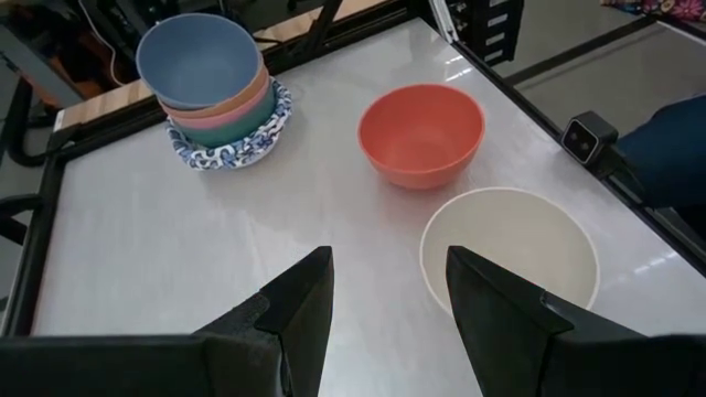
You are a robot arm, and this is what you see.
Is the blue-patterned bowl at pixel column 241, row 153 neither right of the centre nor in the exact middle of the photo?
yes
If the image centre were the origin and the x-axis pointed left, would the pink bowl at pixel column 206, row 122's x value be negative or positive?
positive
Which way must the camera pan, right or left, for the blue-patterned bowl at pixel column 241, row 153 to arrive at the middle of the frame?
left
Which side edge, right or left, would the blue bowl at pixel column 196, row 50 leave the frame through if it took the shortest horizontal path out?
left
